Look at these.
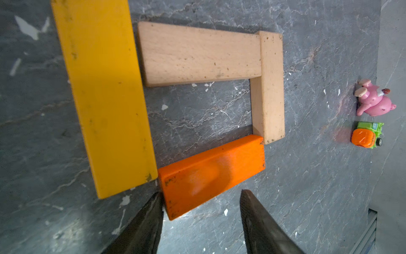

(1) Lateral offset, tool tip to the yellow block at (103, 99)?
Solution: left: 1.8 inches
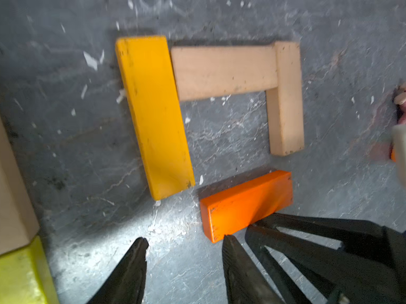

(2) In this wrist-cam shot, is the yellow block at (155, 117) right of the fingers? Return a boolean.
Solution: false
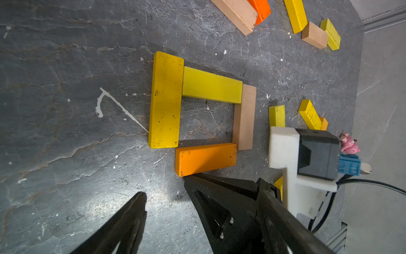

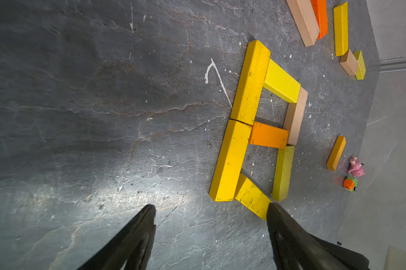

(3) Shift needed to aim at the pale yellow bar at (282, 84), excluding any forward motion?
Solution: right: 3.9 inches, up: 1.8 inches
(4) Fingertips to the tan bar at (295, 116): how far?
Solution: about 8.5 inches
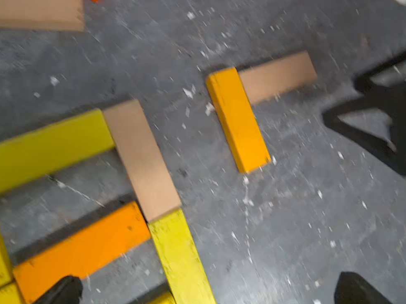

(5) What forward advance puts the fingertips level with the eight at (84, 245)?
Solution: about 3.2 inches
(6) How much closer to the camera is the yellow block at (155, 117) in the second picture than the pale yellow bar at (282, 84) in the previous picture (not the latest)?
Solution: 4.2 inches
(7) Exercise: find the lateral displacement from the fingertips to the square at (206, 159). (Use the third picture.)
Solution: right: 0.2 inches
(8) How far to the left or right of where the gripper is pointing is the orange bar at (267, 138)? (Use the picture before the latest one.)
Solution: right: 3.1 inches
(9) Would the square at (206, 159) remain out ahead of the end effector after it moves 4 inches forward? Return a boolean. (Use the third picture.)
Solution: false
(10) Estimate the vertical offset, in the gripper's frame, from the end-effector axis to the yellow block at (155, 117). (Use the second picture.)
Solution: up: 2.2 inches
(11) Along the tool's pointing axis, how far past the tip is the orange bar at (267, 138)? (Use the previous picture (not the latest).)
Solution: about 4.8 inches
